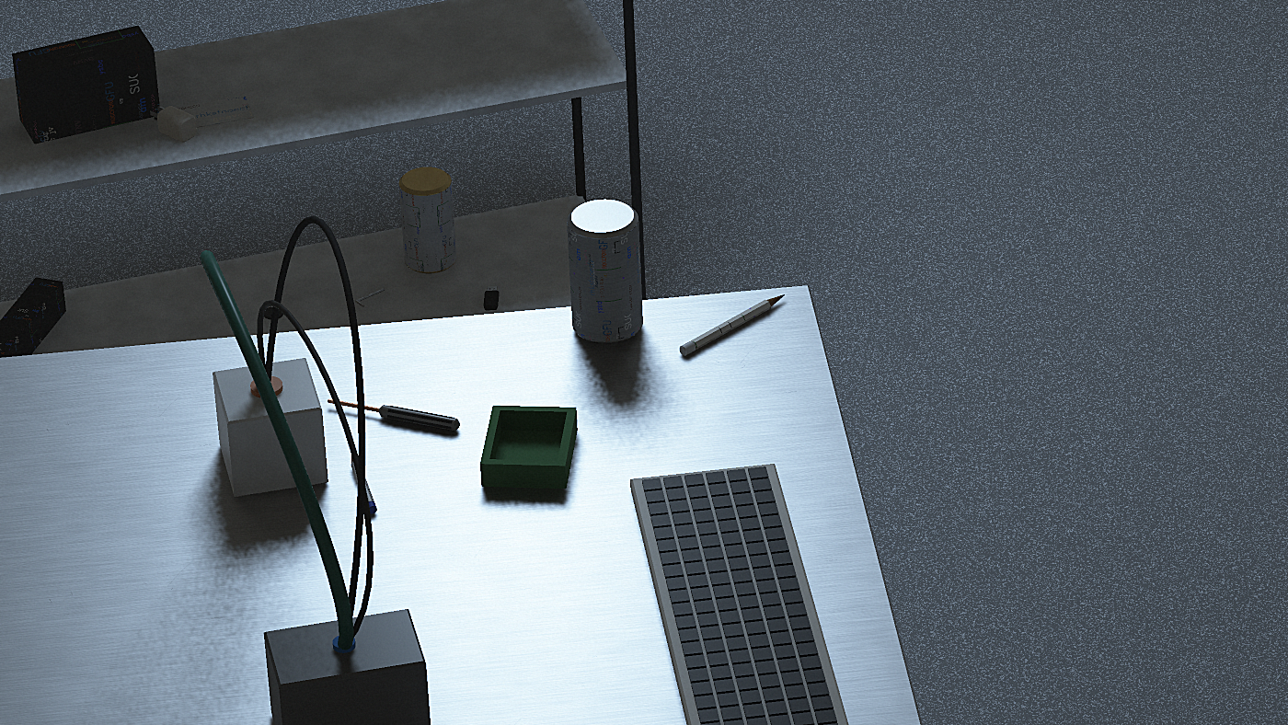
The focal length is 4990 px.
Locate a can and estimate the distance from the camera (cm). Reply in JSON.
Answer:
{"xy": [604, 271], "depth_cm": 458.6}

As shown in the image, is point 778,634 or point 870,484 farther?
point 870,484

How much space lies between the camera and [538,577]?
432.8 centimetres

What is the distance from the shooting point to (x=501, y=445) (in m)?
4.50

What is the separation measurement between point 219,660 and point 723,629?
42.9 cm

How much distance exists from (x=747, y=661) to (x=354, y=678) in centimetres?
34.1

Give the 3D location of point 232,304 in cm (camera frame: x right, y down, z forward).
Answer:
(-34.4, -4.9, 417.3)

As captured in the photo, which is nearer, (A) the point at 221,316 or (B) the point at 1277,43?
(A) the point at 221,316

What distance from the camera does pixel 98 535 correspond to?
4.41m

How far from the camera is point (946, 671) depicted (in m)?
5.58

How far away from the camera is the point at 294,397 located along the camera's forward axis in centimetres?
443.2

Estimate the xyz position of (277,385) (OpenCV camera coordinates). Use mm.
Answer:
(-326, 21, 4439)

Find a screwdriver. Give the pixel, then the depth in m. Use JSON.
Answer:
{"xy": [411, 416], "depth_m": 4.528}

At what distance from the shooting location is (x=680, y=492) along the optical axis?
14.429 feet

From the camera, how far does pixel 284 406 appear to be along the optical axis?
14.501 ft

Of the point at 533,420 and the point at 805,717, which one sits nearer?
the point at 805,717

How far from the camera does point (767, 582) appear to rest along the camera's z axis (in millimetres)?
4280

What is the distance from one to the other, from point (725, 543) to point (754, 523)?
3.8 centimetres

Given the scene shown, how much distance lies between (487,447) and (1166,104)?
7.663ft
